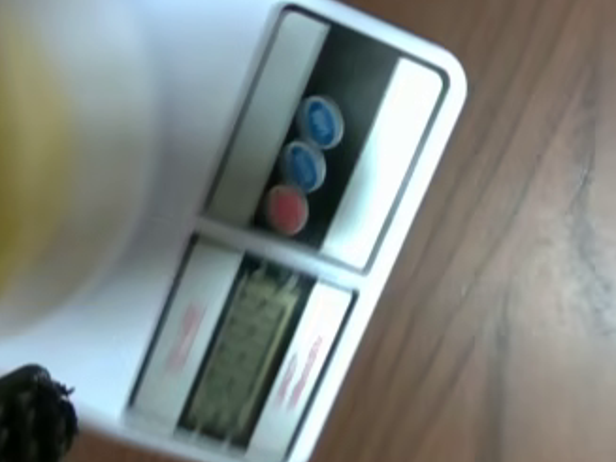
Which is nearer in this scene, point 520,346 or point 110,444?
point 520,346

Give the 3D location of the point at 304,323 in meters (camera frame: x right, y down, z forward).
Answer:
(-0.001, 0.030, 0.201)

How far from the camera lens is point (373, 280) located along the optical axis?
197 mm

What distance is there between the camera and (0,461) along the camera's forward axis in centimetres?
8.9

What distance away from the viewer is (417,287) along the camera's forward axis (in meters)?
0.211

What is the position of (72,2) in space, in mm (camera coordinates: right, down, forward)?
(-66, -64, 174)

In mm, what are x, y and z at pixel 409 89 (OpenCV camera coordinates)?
(31, -43, 182)

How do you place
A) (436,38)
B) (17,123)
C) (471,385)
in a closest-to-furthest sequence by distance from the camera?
(17,123) < (436,38) < (471,385)

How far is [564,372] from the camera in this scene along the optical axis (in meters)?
0.211

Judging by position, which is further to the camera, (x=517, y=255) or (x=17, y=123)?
(x=517, y=255)

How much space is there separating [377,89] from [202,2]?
0.058m

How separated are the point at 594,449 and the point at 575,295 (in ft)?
0.191

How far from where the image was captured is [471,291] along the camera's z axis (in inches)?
8.24

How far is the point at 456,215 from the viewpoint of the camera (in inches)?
8.05

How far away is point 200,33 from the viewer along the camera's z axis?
0.595 ft

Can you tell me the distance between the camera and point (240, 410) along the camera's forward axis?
0.208m

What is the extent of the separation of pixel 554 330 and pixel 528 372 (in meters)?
0.018

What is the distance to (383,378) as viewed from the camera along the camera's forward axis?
0.219 meters

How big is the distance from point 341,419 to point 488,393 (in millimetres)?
53

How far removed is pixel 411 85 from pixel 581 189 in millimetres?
69

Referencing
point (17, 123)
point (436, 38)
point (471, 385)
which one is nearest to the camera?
point (17, 123)

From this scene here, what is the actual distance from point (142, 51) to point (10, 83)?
0.036 m

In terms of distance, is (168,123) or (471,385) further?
(471,385)
